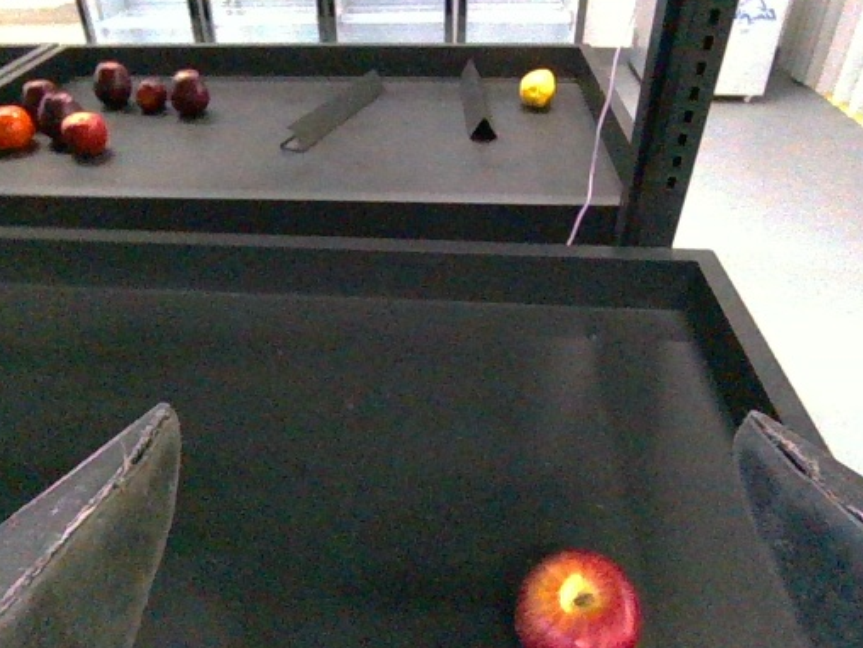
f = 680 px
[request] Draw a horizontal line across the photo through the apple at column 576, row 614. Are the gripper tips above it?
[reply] Yes
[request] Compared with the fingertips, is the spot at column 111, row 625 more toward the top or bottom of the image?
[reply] Bottom
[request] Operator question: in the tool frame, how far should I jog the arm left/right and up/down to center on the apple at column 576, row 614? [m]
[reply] Right by 0.100 m; down by 0.318 m
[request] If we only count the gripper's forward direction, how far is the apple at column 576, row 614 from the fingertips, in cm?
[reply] Roughly 18.3 cm
